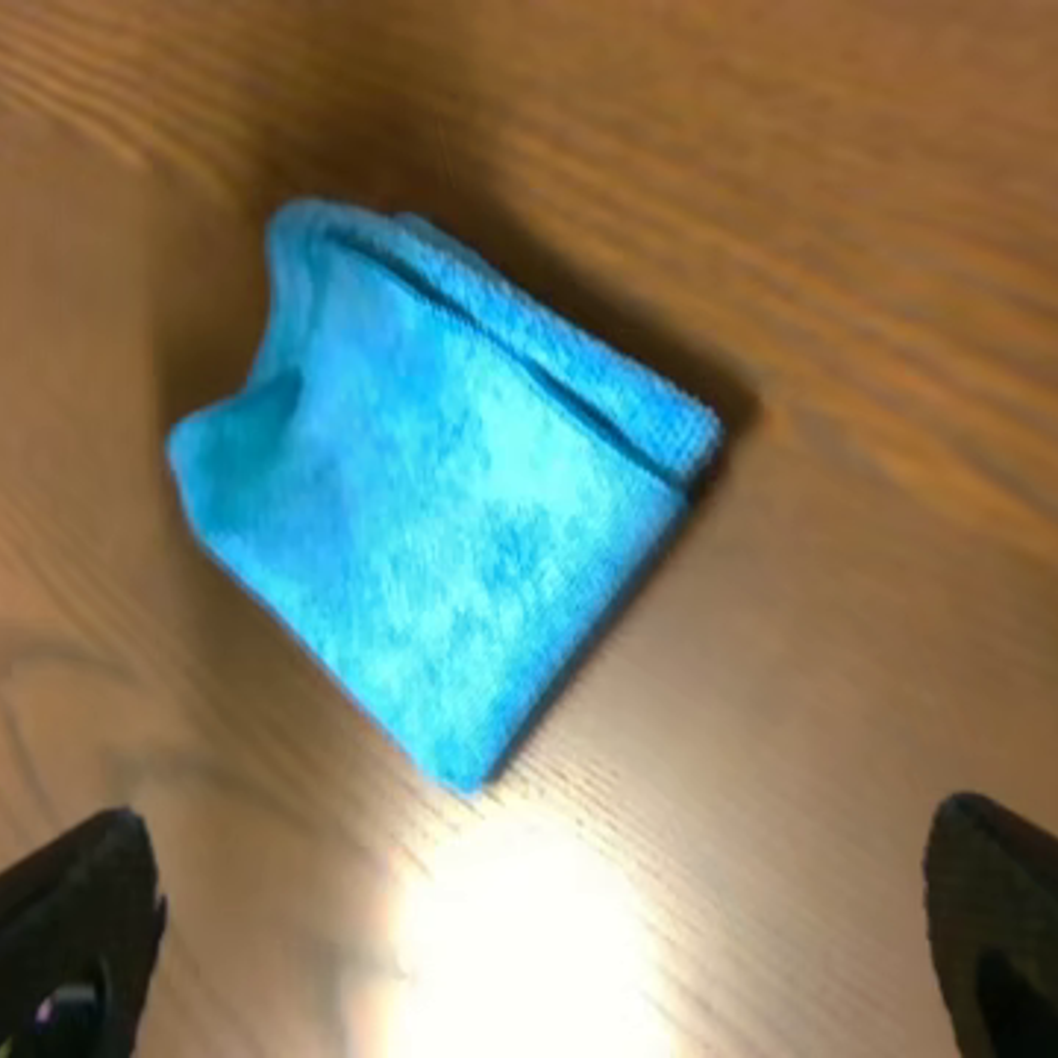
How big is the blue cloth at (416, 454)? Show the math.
Physical size: about 12.7 cm
Opposite edges: (297, 633), (525, 294)
Apparent size = sqrt((525 - 297)^2 + (633 - 294)^2) = 409 px
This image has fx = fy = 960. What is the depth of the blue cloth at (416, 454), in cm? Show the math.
Distance = focal length * physical size / apparent size = 960 * 12.7 / 409 = 29.8 cm
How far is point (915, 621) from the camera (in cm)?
25.8
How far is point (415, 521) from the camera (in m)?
0.298
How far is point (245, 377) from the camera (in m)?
0.371
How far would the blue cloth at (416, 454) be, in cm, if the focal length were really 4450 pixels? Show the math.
Distance = focal length * physical size / apparent size = 4450 * 12.7 / 409 = 138.2 cm
